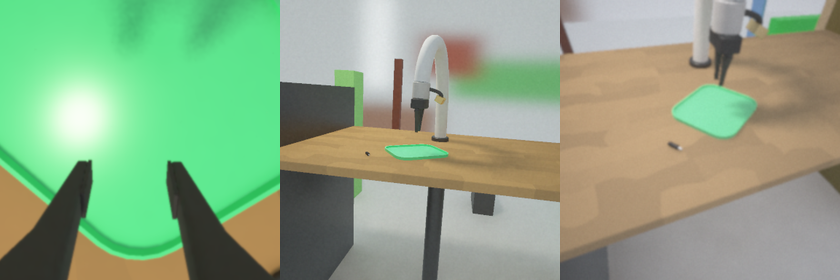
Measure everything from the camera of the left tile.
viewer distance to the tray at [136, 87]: 0.21 meters.
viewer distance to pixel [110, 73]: 0.20 meters.
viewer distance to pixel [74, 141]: 0.22 meters.
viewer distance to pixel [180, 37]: 0.19 meters.
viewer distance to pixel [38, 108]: 0.21 meters.
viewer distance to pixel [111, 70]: 0.20 meters.
